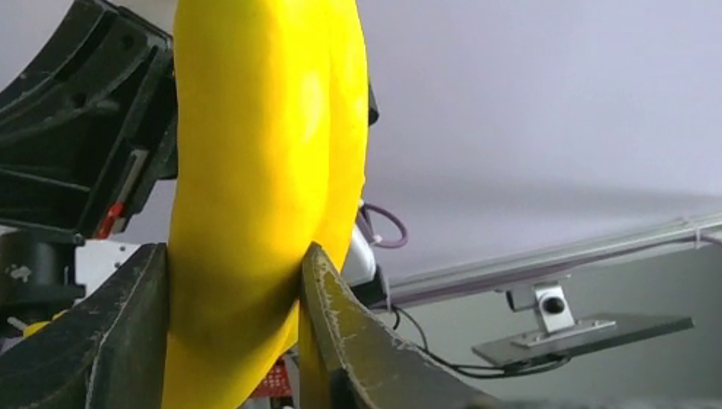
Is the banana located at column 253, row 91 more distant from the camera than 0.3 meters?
Nope.
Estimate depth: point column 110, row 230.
About 0.283 meters.
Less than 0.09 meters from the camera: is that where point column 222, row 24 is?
Nope.
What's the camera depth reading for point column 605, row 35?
About 0.793 meters.
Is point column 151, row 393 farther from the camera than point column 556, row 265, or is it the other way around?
Point column 556, row 265.
